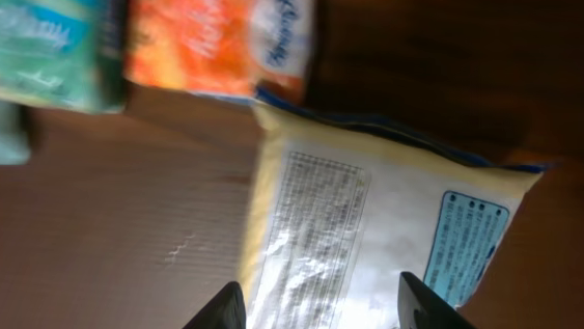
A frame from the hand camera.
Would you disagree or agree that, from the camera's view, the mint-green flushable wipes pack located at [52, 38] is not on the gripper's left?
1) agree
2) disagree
2) disagree

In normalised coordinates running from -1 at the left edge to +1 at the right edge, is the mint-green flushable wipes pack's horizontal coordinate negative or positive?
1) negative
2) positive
1) negative

